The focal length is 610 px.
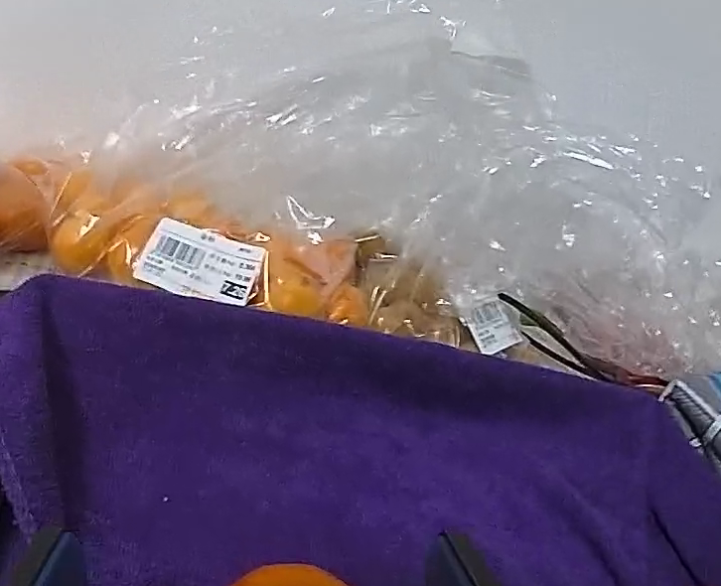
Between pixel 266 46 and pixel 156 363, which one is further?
pixel 266 46

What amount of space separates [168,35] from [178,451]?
250 mm

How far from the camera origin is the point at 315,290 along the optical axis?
0.962 feet

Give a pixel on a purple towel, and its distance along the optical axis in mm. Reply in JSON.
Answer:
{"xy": [362, 446], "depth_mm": 241}

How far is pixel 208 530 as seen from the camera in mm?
173

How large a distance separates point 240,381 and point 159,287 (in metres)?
0.076

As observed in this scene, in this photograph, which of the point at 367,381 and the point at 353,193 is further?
the point at 353,193

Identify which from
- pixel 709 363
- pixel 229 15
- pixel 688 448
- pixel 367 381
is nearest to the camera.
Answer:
pixel 367 381

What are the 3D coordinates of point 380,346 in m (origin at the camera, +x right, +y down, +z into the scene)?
(0.009, 0.022, 0.258)

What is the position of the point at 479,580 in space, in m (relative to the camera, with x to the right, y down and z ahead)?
(0.021, 0.046, 0.092)

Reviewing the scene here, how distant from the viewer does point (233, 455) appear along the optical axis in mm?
208

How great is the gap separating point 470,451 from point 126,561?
16.2 cm

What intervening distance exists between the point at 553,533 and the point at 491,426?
0.062 m

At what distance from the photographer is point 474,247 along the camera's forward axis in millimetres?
370

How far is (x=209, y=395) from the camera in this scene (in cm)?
22.2

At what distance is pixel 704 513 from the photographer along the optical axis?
0.257 m

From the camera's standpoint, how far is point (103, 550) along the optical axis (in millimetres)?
150

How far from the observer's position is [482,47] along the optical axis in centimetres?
38.8
